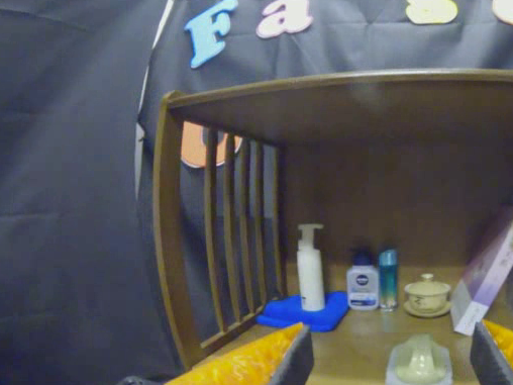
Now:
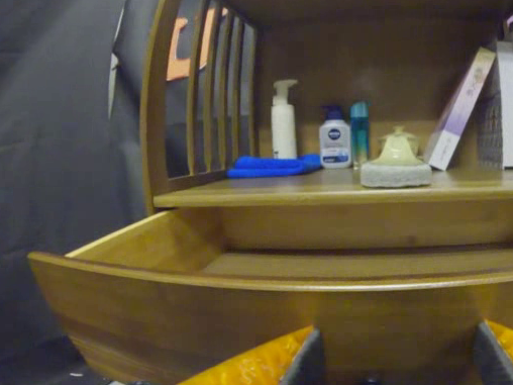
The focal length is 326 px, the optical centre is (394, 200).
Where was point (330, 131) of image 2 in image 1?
[358, 277]
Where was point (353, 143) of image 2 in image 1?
[381, 289]
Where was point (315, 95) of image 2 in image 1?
[343, 228]
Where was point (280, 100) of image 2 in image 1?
[305, 245]
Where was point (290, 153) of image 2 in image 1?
[317, 299]
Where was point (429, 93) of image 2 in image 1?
[462, 232]
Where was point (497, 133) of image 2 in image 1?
out of view
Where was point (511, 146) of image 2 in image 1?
out of view
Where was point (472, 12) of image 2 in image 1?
out of view
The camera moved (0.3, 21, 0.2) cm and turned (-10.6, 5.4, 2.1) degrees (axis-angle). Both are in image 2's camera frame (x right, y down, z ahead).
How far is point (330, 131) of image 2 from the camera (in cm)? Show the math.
Same point in image 1: (358, 277)
Lens distortion: too large to triangulate
Depth ≈ 61.7 cm
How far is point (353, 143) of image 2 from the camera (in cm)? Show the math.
Same point in image 1: (381, 289)
Lens distortion: too large to triangulate
Depth ≈ 63.7 cm
